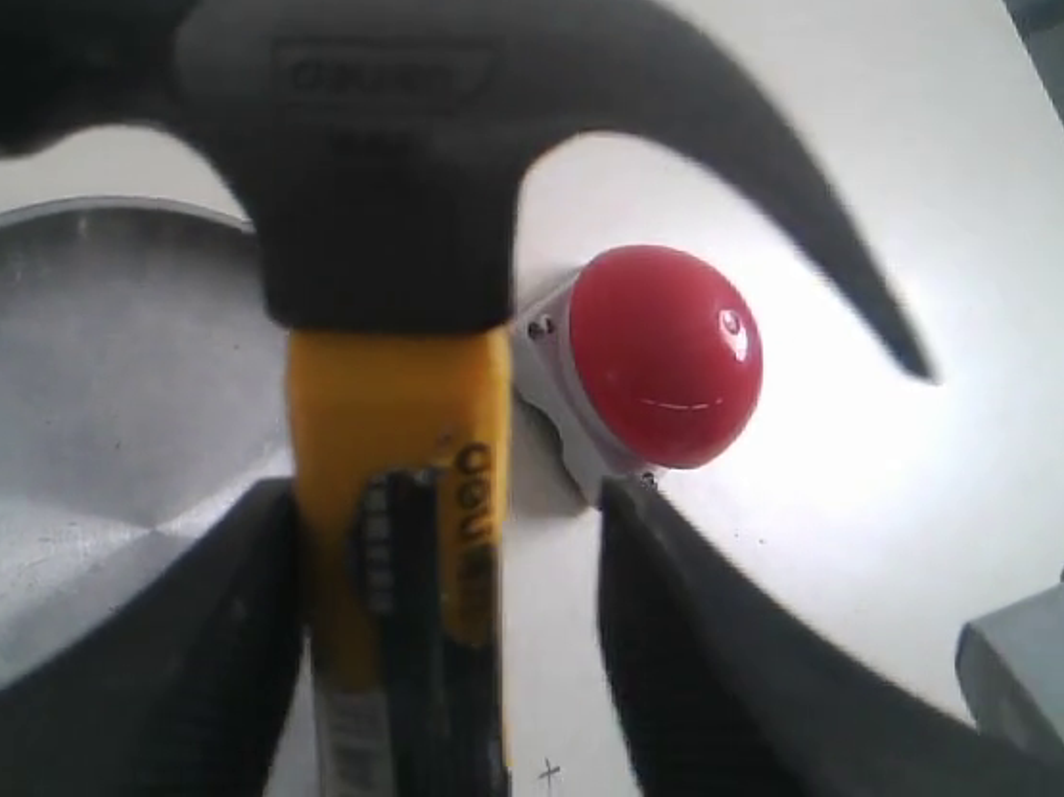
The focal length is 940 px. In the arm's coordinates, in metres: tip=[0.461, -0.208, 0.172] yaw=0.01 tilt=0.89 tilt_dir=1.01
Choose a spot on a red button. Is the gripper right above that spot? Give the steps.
Red button: pixel (668, 351)
Where the gripper would land: (73, 604)
Error right in the picture ~ 0.177 m
Error up in the picture ~ 0.088 m
Picture right, in the arm's axes = (cos(yaw), sin(yaw)) = (cos(0.01), sin(0.01)) = (1.000, 0.010)
Picture up, in the arm's axes = (-sin(yaw), cos(yaw)) = (-0.010, 1.000)
Move = error right * picture right + error up * picture up = 0.177 * (1.000, 0.010) + 0.088 * (-0.010, 1.000) = (0.176, 0.090) m
New position = tip + move = (0.461, -0.208) + (0.176, 0.090) = (0.637, -0.118) m
Length of the move = sqrt(0.176**2 + 0.090**2) = 0.198 m
Lined up (within 0.02 m)? 0.198 >= 0.02, so no
